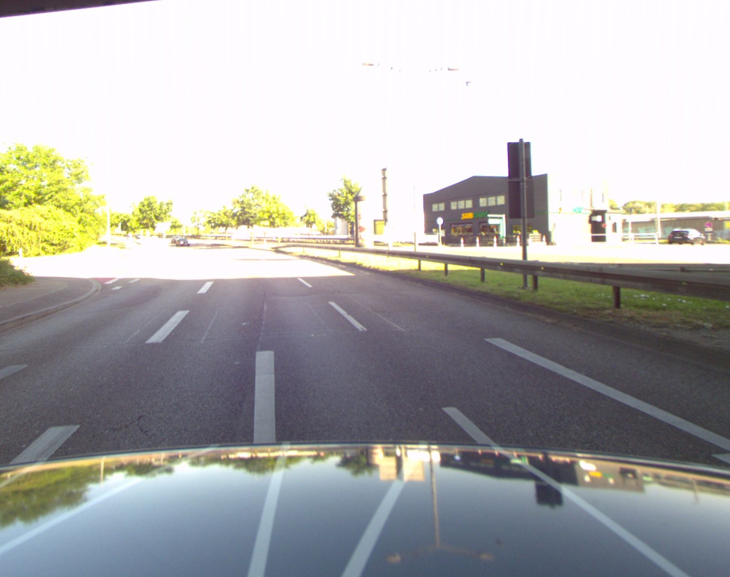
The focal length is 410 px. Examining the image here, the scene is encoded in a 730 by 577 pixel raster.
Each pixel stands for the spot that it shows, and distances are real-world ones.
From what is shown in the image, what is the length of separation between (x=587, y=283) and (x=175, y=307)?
348 inches

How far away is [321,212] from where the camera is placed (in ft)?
210

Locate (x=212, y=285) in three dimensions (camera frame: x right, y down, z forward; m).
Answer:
(-5.65, -0.08, 14.26)

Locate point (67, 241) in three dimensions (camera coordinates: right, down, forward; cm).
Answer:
(-3315, -496, 3970)

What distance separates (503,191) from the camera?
1922 inches

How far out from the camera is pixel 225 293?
39.7ft

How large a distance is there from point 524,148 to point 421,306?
14.3ft

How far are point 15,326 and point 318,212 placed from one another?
58.6 metres

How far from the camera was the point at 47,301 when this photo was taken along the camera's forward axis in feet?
32.3

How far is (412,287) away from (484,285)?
2291 millimetres

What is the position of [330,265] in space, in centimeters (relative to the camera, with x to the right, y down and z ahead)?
(-201, -127, 2224)

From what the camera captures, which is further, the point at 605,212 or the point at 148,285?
the point at 605,212

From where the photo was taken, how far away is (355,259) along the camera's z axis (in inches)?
945

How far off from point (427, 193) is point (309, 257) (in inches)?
1278

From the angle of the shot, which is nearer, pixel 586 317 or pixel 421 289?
pixel 586 317

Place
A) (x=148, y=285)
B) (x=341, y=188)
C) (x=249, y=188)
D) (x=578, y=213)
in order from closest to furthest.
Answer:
(x=148, y=285) → (x=578, y=213) → (x=341, y=188) → (x=249, y=188)

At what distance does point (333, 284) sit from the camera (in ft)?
46.0

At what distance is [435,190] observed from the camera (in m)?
56.9

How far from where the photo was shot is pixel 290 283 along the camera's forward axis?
571 inches

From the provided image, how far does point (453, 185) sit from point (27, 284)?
49598mm

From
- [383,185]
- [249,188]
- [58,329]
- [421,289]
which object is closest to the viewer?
[58,329]

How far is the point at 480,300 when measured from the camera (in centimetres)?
977
